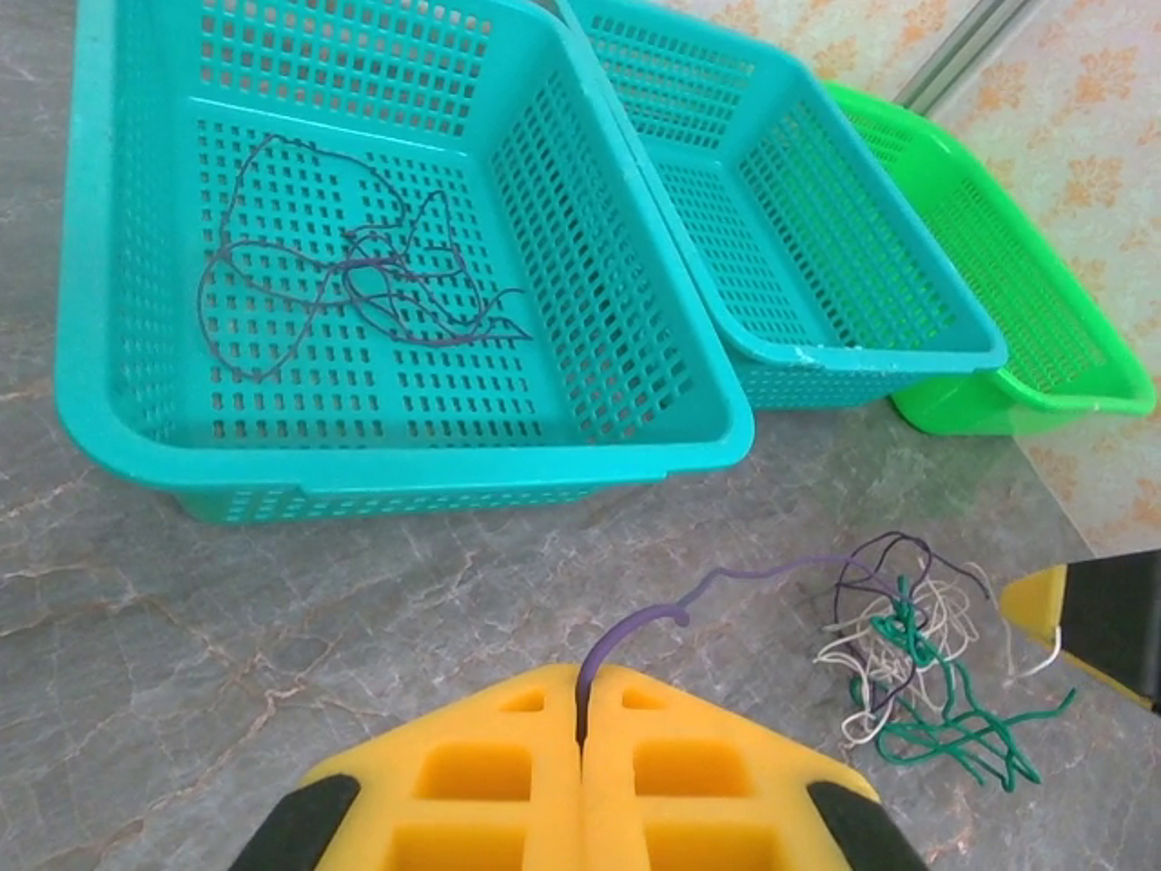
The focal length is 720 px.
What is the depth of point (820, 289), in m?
0.588
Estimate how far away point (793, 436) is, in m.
0.508
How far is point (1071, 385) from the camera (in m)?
0.657
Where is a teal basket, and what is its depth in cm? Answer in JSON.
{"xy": [465, 98], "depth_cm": 48.0}
